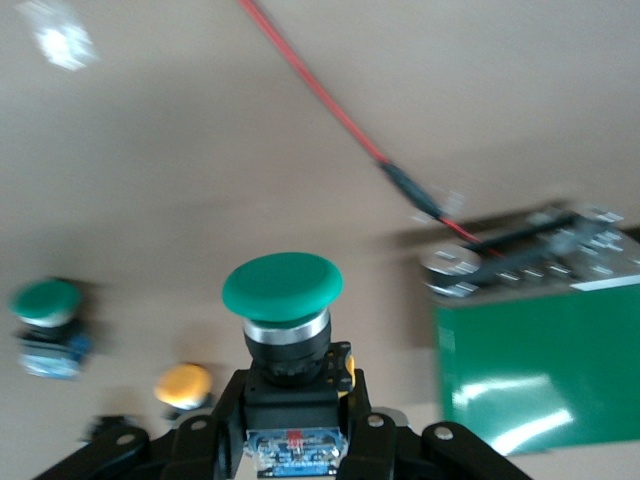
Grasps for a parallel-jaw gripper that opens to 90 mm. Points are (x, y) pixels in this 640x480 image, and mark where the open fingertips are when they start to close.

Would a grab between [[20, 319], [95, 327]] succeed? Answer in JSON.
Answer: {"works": true}

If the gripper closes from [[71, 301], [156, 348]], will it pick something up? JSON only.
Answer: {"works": false, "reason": "finger_hits_object"}

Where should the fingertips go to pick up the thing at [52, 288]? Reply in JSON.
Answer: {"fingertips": [[4, 311], [112, 336]]}

